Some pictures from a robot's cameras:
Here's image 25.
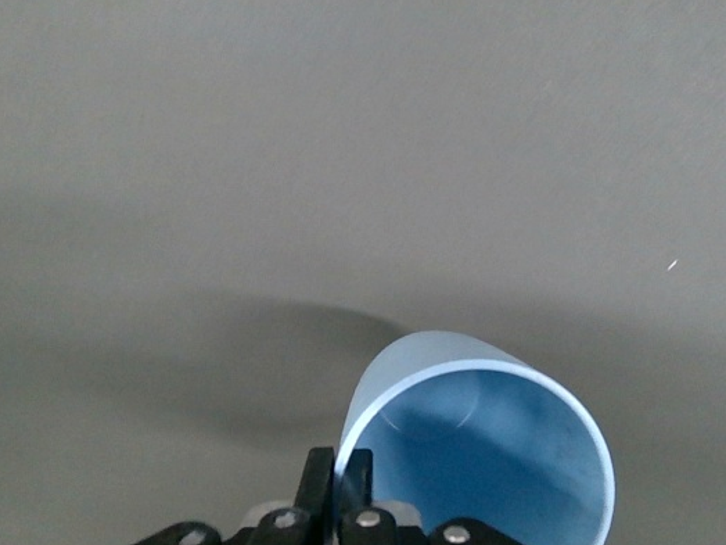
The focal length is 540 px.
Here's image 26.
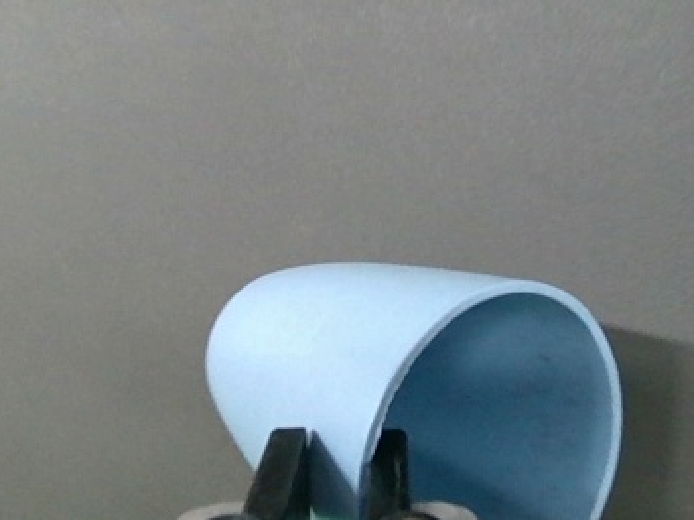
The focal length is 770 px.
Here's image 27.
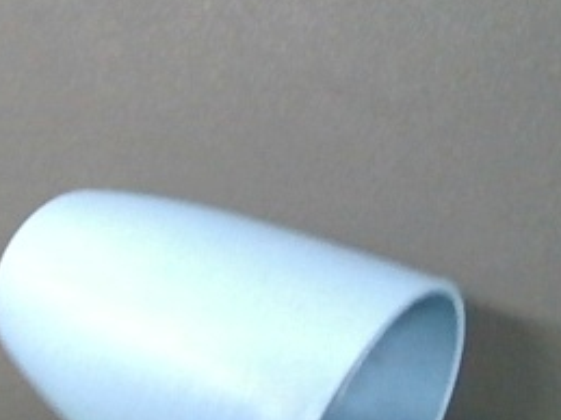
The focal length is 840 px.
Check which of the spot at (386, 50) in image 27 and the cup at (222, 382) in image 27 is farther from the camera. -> The spot at (386, 50) in image 27
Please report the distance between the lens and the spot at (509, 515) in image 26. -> Approximately 191 millimetres
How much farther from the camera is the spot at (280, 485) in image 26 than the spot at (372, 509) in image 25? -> 22 millimetres
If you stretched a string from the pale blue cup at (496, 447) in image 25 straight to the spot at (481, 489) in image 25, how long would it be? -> Approximately 20 millimetres
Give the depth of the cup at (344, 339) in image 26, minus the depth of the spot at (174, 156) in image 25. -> -82 millimetres
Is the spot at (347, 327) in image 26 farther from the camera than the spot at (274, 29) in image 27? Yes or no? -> No
